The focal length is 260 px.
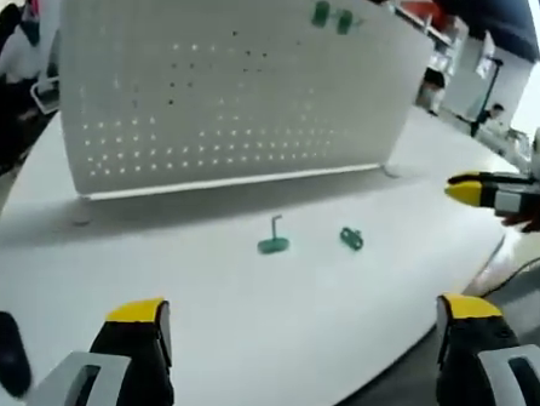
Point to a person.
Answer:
[16, 53]

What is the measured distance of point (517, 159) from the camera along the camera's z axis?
2.054m

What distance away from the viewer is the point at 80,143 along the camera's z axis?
0.290 m

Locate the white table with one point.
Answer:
[212,358]

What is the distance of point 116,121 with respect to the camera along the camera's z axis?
301 mm

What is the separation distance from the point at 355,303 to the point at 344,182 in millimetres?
305

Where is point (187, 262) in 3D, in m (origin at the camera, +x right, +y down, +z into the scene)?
(-0.108, 0.077, 0.317)

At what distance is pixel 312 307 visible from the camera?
0.976ft

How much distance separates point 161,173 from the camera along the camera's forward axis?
387 millimetres

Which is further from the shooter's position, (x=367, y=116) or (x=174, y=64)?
(x=367, y=116)

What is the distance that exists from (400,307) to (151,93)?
1.469ft

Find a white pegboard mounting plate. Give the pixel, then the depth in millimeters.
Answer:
[224, 78], 332 millimeters

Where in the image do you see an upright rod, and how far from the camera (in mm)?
(273, 239), 374 mm

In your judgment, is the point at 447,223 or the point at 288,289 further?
the point at 447,223

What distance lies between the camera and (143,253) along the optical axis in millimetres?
309

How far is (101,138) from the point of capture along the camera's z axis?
0.304 metres

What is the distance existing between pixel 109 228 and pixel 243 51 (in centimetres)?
31.7

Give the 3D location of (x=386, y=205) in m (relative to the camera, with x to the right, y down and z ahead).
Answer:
(0.245, 0.008, 0.505)

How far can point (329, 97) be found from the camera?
16.93 inches

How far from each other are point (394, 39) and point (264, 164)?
0.364 meters
